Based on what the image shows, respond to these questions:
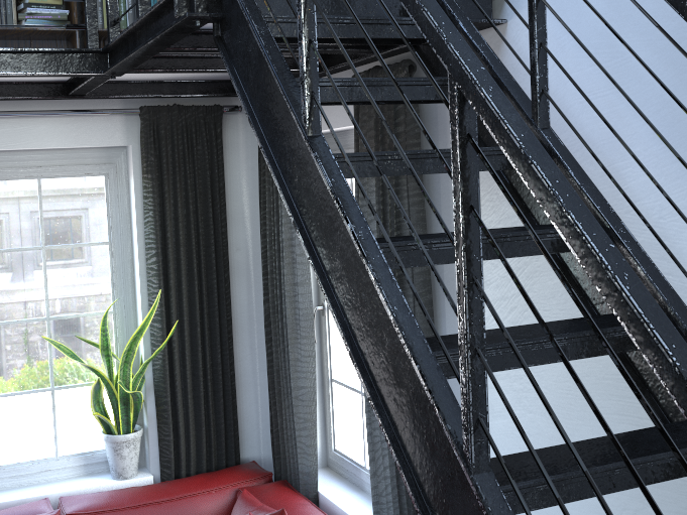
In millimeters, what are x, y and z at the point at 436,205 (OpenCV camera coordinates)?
(309, -176, 3012)

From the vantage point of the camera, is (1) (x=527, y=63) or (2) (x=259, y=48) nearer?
(2) (x=259, y=48)

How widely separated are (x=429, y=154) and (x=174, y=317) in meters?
2.54

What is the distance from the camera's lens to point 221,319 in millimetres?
4347

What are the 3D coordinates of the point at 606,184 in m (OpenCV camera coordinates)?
(0.66, -0.18, 2.28)

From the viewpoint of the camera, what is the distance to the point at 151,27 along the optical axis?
2.62 meters

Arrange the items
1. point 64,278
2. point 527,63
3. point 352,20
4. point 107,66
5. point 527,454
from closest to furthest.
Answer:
point 527,454
point 352,20
point 527,63
point 107,66
point 64,278

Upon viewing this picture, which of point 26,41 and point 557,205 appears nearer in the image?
point 557,205

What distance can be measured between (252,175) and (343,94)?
2483 millimetres

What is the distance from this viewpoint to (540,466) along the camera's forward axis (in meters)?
1.21

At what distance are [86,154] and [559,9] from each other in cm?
260

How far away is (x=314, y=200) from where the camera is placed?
1807 millimetres

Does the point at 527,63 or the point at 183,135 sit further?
the point at 183,135

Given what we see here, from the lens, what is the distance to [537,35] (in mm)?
2001

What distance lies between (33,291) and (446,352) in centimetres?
324

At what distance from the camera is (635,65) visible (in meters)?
2.15

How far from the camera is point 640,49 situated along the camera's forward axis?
2134 mm

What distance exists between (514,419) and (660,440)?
46 cm

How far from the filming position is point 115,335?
14.3 feet

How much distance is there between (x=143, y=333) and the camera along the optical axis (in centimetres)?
403

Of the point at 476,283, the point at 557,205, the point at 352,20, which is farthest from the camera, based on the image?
the point at 352,20

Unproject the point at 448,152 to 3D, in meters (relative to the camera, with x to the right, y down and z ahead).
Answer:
(0.23, -0.23, 1.94)

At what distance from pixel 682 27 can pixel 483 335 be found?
42.3 inches
